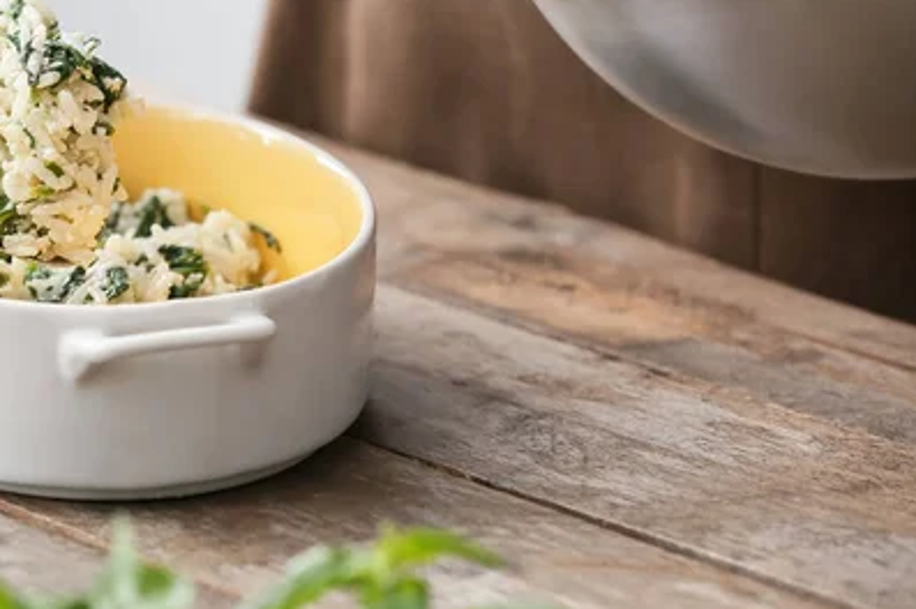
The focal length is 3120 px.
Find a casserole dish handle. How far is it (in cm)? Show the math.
Position in the image: (160, 342)
Edges: (58, 356), (275, 328)
Span in the image = √((275 - 58)² + (356 - 328)²) = 219 px
Physical span ≈ 5.7 cm
Depth = focal length · physical span / span in the image = 3120 · 5.7 / 219 = 81.2 cm
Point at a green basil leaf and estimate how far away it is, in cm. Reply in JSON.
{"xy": [282, 603], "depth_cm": 67.1}
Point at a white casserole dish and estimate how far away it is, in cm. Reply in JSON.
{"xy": [88, 356], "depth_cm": 80.9}
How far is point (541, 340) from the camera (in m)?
0.969
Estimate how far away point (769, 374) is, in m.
0.952
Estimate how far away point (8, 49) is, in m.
0.859
